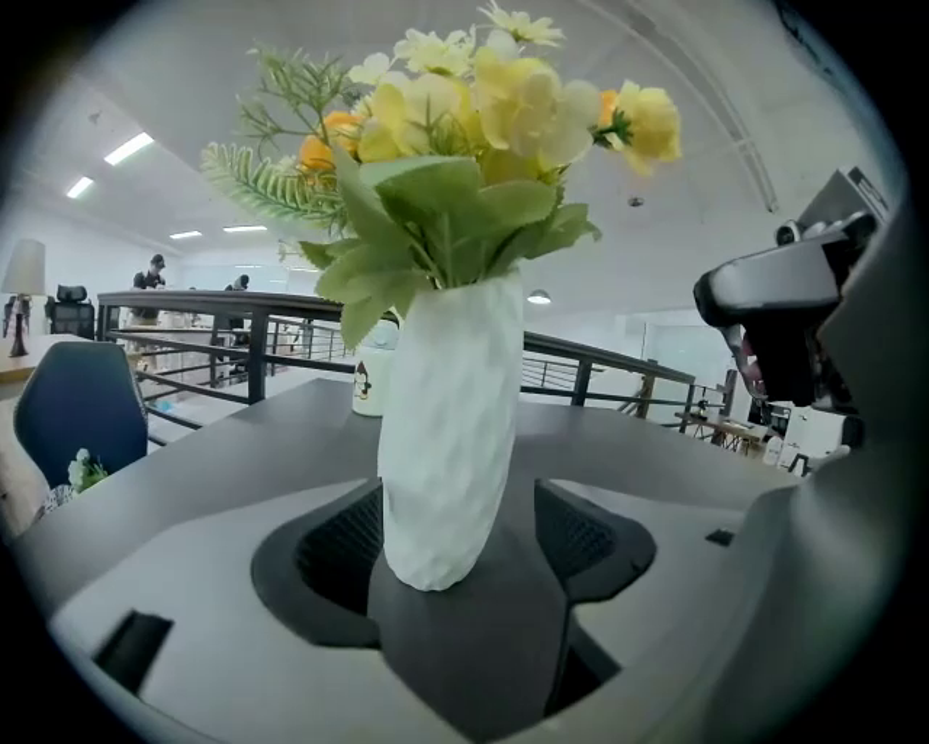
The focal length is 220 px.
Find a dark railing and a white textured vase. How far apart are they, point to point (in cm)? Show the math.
Dark railing: at (282, 311), depth: about 63.6 cm
White textured vase: at (453, 394), depth: about 8.9 cm
Difference in the image plane: about 67.7 cm
Depth difference = 63.6 - 8.9 = 54.7 cm
Total distance = sqrt(difference in the image plane^2 + depth difference^2) = sqrt(67.7^2 + 54.7^2) = 87.0 cm
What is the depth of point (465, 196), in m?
0.063
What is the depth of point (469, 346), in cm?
8.8
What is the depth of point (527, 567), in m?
0.128
